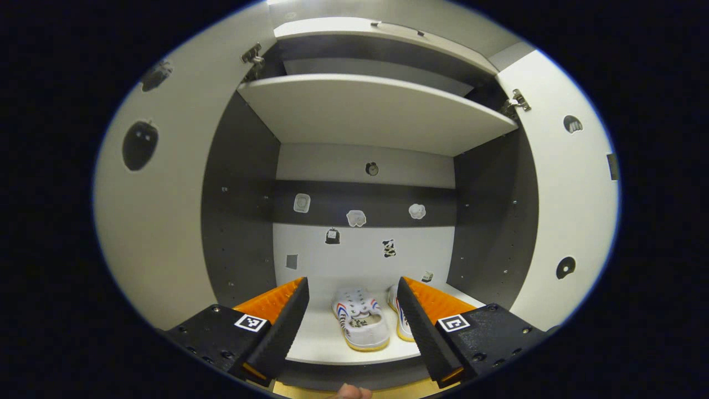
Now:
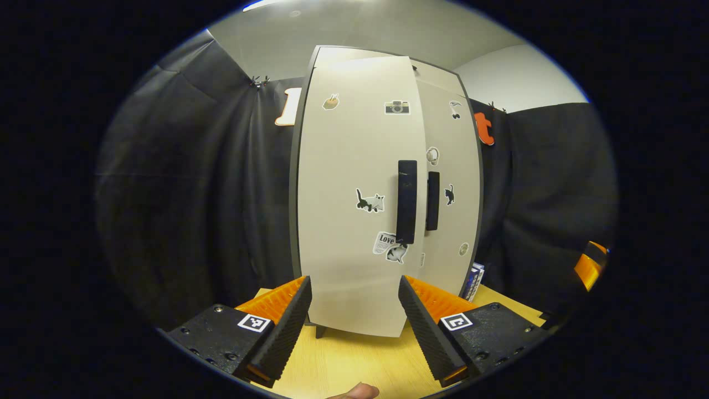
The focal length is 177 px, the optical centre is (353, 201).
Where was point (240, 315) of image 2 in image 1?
on the gripper
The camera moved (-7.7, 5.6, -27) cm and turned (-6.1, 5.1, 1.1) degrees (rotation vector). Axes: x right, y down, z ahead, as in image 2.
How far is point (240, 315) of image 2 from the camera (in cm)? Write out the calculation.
Same point in image 1: it moves with the camera, so can't triangulate
Depth ~ 6.2 cm
